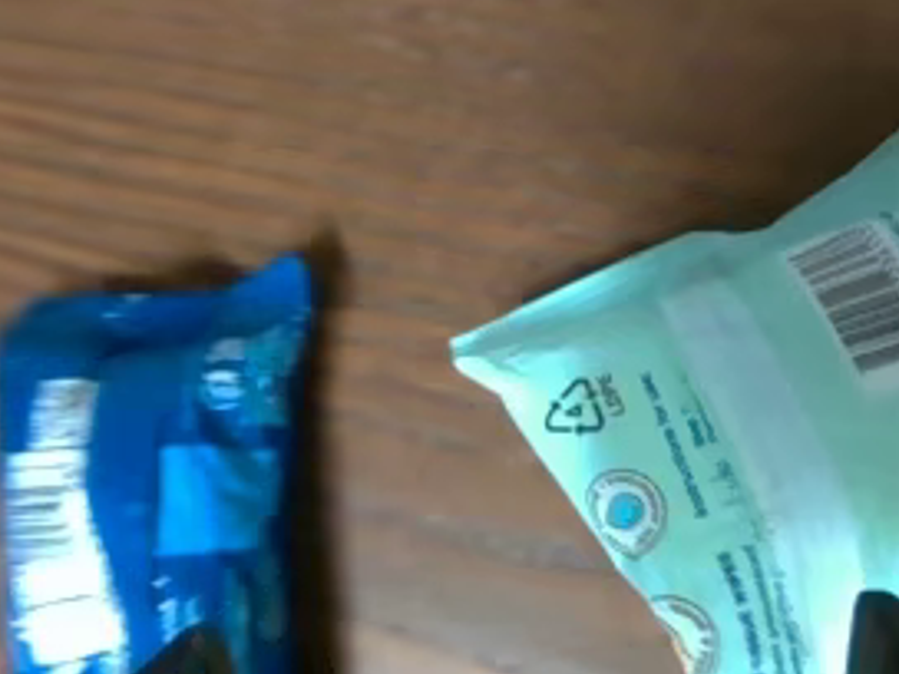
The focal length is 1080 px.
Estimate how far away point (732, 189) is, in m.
0.189
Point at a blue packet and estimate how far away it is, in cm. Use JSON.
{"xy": [143, 378], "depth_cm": 18.3}
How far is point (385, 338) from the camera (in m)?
0.198
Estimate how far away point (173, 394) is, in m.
0.181
